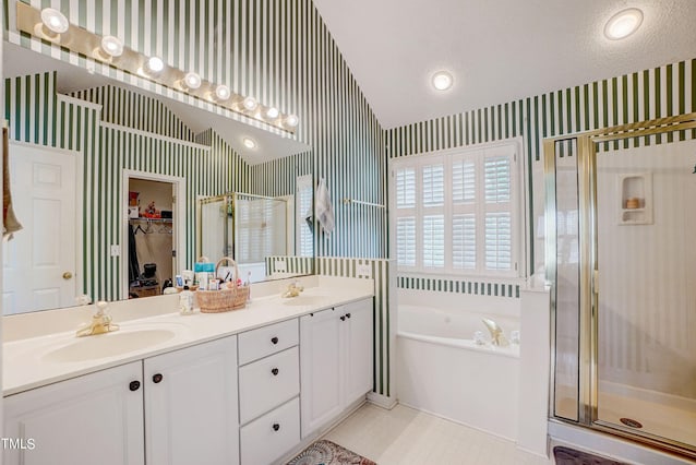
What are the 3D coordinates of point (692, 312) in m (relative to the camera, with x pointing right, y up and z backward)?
(2.39, -0.56, -2.25)

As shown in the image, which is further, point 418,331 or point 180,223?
point 418,331

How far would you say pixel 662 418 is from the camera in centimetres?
205

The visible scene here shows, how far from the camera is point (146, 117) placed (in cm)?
168

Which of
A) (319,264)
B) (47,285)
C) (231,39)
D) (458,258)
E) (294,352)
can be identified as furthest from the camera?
(458,258)

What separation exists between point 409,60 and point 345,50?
2.09ft

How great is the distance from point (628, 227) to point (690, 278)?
1.60 ft

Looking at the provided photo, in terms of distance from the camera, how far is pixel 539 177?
9.27 feet

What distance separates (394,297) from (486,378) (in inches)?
30.3

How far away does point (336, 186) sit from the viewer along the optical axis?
10.0 feet

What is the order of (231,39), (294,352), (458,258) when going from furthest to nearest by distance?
(458,258) → (231,39) → (294,352)

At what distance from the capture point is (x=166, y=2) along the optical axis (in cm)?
183

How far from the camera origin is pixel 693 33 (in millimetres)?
2163

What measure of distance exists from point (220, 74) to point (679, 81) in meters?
3.24

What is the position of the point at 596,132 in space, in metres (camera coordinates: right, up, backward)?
(1.55, 0.62, -2.01)

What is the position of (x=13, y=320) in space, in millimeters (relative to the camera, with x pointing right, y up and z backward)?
(-1309, -344, -1268)

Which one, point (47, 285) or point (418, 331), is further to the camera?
point (418, 331)

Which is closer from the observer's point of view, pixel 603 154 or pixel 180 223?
pixel 180 223

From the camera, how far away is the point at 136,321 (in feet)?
5.19

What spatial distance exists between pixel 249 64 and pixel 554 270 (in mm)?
2538

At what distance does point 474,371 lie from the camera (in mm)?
2095

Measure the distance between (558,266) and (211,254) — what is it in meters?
2.22

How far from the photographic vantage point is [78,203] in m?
1.43
